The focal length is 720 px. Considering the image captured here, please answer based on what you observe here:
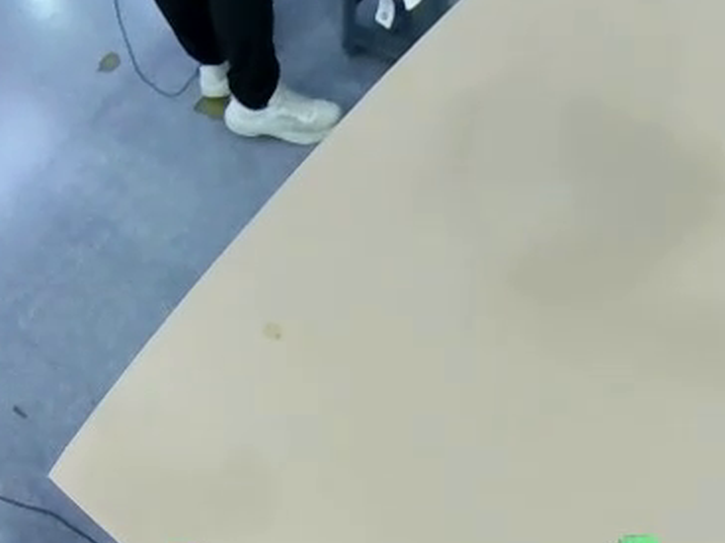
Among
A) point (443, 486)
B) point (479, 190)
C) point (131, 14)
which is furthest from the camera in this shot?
point (131, 14)

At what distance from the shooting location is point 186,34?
1781 mm

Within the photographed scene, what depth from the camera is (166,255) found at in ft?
5.94

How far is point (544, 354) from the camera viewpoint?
674 millimetres

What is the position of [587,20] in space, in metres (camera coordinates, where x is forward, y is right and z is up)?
(0.862, 0.283, 0.331)

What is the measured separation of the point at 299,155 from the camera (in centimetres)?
190.6

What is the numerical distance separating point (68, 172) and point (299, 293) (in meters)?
1.51

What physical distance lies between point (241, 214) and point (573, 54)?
1.16 metres

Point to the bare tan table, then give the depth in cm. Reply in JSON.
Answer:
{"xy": [532, 273], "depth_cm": 71.3}

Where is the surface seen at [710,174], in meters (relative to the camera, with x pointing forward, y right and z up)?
(0.747, 0.391, 0.119)

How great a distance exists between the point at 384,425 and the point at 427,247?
191 millimetres

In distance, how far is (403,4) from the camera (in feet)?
5.69

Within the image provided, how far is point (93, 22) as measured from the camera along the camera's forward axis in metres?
2.26

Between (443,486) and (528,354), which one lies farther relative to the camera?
(528,354)

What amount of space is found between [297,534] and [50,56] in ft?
6.98

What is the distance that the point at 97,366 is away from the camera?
1699 mm

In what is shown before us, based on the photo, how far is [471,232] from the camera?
2.428ft
